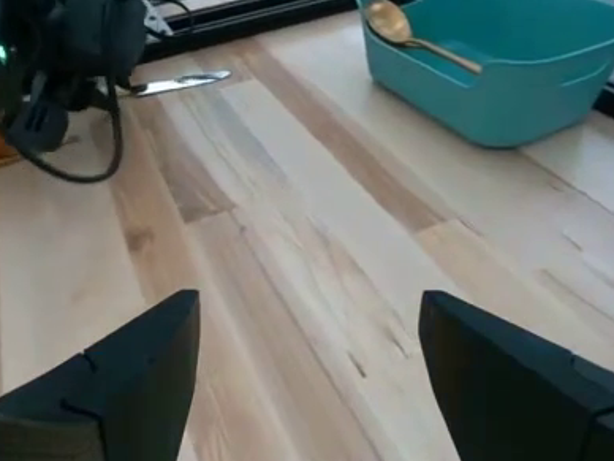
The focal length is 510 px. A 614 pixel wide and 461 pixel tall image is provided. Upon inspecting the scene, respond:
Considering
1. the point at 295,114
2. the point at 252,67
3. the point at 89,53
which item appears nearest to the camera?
the point at 89,53

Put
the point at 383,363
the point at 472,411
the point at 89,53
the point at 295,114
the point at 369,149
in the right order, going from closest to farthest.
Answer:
the point at 472,411 → the point at 383,363 → the point at 89,53 → the point at 369,149 → the point at 295,114

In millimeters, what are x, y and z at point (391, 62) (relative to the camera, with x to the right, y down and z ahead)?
(74, -148, 458)

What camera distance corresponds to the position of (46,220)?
1.231 feet

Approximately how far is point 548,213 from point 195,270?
243 millimetres

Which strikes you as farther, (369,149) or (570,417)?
(369,149)

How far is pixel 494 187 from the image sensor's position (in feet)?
1.266

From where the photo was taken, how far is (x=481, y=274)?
1.063ft

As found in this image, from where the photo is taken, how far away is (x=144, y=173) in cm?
41.6

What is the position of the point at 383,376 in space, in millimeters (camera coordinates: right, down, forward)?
(40, 76, 275)

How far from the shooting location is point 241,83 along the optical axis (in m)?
0.524

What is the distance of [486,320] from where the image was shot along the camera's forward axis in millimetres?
91

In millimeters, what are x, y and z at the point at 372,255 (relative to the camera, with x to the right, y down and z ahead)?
(42, 16, 339)

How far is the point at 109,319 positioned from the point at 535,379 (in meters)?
0.281

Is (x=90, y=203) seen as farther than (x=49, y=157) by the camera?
No

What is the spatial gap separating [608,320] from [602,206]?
0.104m

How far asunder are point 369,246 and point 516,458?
27.1 cm

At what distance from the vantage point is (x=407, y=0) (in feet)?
1.677

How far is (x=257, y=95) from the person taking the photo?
0.503m

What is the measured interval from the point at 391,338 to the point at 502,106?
0.658ft

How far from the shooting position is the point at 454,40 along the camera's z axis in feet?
1.788

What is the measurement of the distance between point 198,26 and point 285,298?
41.8 centimetres

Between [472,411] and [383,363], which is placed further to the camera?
[383,363]
